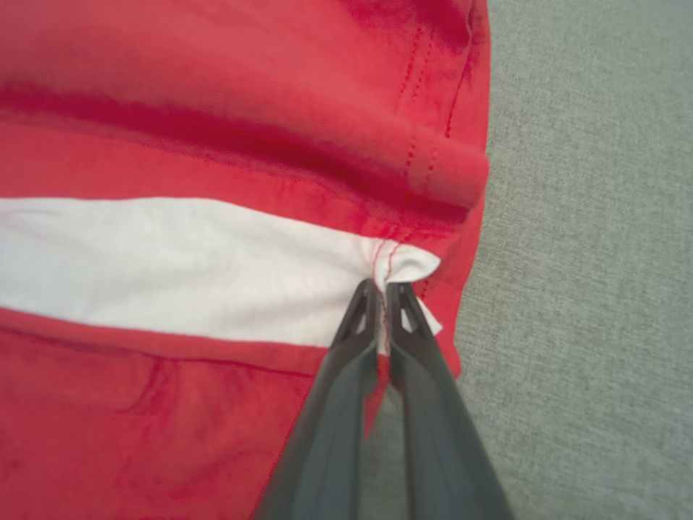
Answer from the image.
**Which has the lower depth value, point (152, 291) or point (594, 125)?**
point (152, 291)

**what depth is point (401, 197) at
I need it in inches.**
4.7 inches

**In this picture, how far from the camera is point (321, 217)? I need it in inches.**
4.9 inches

